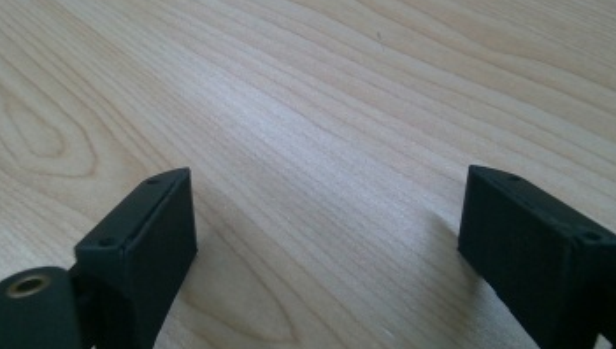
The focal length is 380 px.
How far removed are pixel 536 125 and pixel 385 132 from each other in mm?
50

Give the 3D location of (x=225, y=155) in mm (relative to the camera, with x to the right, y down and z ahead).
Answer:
(-26, -6, 118)

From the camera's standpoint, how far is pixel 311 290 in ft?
0.33

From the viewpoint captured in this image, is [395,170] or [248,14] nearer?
[395,170]

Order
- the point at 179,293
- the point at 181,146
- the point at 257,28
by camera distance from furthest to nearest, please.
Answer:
the point at 257,28, the point at 181,146, the point at 179,293

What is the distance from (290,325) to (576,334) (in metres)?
0.06

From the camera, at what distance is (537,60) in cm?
14.0

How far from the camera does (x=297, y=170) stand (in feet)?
0.38

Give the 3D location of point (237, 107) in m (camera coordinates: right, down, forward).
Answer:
(-0.023, -0.022, 0.126)

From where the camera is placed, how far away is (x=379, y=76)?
13.4 centimetres

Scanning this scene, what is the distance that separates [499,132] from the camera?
0.12 metres

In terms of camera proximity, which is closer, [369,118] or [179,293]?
[179,293]

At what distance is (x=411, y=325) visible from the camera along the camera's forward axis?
96 mm

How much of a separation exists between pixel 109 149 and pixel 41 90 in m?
0.04

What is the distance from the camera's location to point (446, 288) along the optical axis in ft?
0.33

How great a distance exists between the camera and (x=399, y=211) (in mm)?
110

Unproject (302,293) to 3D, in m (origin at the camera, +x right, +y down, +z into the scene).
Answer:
(-0.001, 0.031, 0.099)

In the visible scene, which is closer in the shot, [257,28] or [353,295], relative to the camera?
[353,295]

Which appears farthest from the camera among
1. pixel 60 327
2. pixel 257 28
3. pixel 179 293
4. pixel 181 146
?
pixel 257 28

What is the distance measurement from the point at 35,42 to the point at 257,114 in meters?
0.09

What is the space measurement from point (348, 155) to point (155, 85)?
0.07 meters

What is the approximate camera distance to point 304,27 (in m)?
0.14
